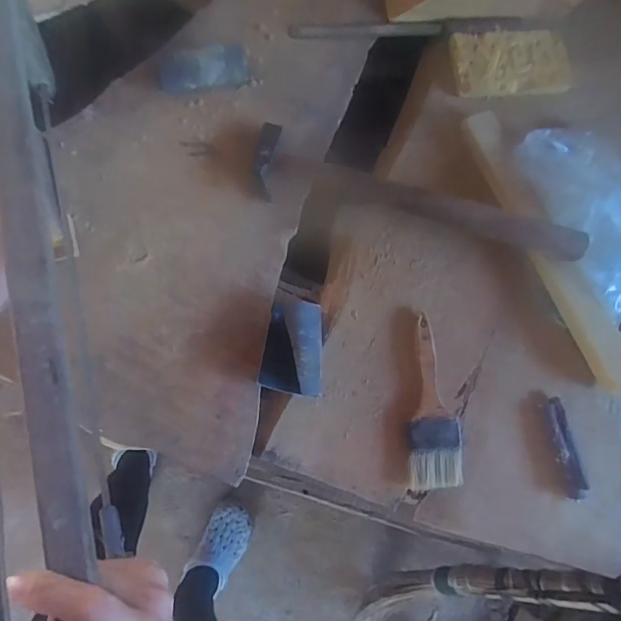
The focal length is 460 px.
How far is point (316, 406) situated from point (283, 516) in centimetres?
89.5

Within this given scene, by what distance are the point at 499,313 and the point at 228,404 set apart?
1.053 ft

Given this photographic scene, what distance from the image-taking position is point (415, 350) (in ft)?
1.702

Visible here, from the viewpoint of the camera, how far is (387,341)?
0.524 m

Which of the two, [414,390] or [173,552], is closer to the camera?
[414,390]

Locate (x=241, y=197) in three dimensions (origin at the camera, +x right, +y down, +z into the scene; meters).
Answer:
(-0.077, -0.127, 0.516)

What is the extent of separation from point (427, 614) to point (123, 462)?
37.64 inches

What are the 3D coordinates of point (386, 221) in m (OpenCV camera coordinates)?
(0.088, -0.104, 0.538)

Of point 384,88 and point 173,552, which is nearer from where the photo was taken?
point 384,88

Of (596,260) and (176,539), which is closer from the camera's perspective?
(596,260)

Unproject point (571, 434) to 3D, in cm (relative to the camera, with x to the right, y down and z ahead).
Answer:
(29.0, 13.7, 52.2)

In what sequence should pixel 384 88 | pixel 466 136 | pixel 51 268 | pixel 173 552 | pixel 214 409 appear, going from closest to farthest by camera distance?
pixel 51 268 → pixel 214 409 → pixel 466 136 → pixel 384 88 → pixel 173 552

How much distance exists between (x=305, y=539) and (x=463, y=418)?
36.47 inches

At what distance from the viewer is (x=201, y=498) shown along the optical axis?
4.100 ft

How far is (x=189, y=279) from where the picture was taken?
0.506 meters

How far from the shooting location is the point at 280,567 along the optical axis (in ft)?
4.148

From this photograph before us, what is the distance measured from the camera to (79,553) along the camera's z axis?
264mm

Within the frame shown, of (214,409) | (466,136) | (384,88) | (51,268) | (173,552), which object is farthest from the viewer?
(173,552)

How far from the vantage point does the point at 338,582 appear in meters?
1.278

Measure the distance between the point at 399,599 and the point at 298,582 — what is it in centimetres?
27.6

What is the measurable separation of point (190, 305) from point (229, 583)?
104.2 centimetres

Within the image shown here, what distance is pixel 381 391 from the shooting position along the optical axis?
518mm

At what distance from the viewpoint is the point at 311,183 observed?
0.529 metres
